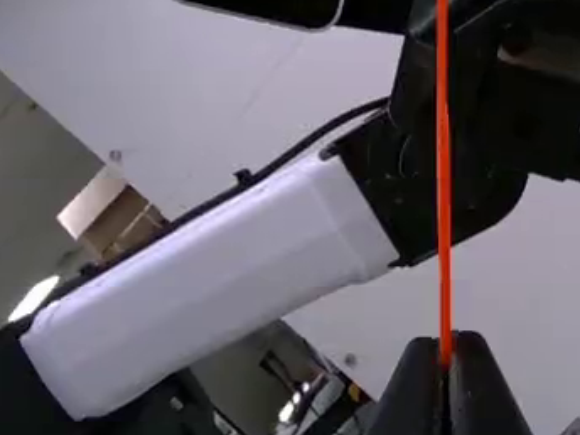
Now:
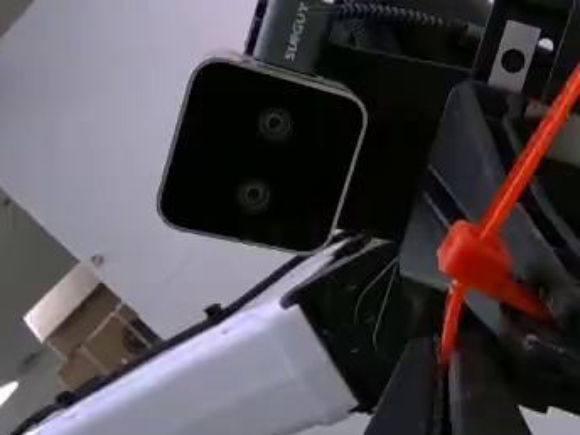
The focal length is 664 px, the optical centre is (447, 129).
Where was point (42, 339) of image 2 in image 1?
[77, 237]
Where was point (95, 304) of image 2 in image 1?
[124, 205]
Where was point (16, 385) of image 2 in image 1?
[55, 279]
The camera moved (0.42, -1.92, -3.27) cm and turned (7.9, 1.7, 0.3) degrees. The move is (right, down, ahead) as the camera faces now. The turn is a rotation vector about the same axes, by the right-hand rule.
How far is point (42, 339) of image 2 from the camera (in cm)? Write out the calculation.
In image 1: (77, 237)
Lens distortion: small
With the camera's turn undone = (77, 237) rotated by (-7.9, -1.7, -0.3) degrees = (39, 339)
Shift in x = 39 - 42 = -3 px, too small to triangulate
Depth: about 240.5 cm
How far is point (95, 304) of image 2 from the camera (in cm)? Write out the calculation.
In image 1: (124, 205)
Lens distortion: small
With the camera's turn undone = (124, 205) rotated by (-7.9, -1.7, -0.3) degrees = (91, 304)
Shift in x = 91 - 95 = -4 px, too small to triangulate
Depth: about 241.3 cm
